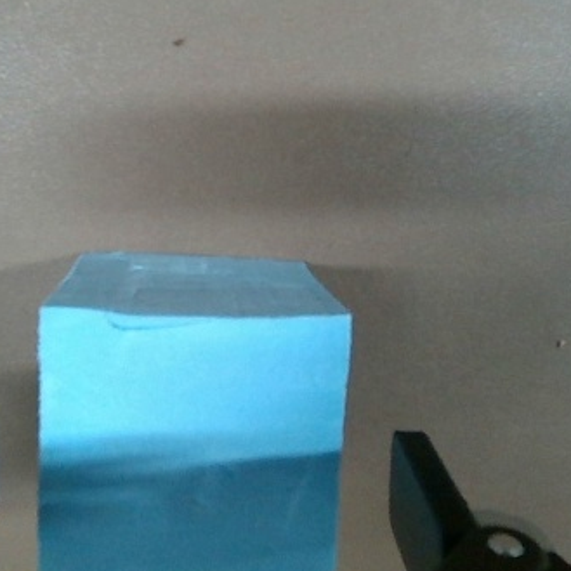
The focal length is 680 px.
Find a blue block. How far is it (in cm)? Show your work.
Pixel: (193, 391)
Edge pixels: (39, 420), (344, 420)
Size in the image = 344 - 39 = 305 px
True size ≈ 5.6 cm
Depth = focal length · true size / size in the image = 680 · 5.6 / 305 = 12.5 cm
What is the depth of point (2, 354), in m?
0.18
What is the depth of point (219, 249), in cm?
17.9
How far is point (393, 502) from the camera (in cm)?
14.8
